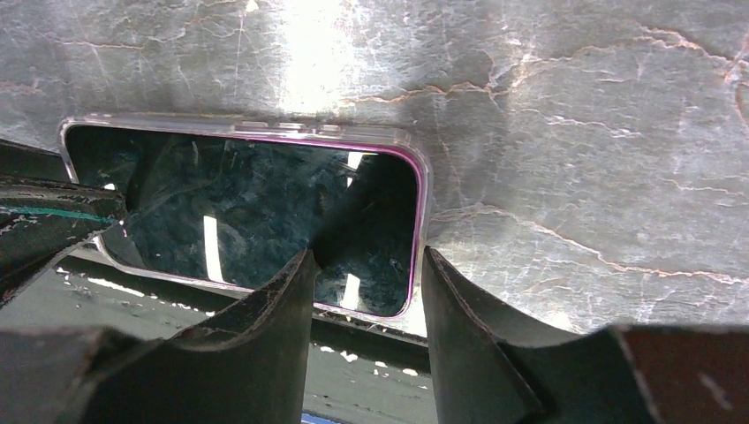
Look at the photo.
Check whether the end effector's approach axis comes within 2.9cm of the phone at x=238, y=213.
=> Nope
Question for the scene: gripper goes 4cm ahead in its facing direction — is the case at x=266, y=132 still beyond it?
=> Nope
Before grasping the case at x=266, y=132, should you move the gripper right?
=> Nope
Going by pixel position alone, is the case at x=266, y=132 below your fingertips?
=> Nope.
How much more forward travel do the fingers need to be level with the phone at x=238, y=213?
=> Something like 0.016m.
